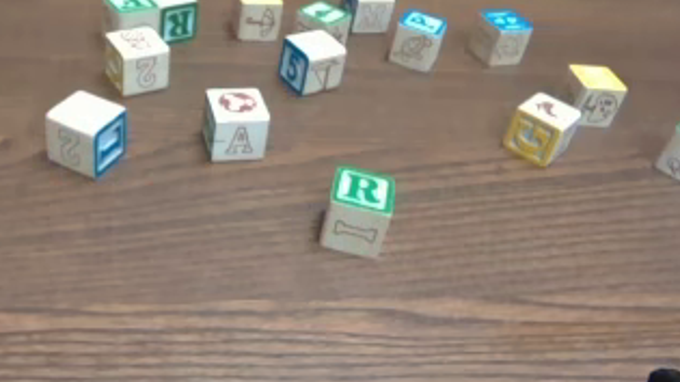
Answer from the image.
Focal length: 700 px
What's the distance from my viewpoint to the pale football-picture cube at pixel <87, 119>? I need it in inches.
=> ~14 inches
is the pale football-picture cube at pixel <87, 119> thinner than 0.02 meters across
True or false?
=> false
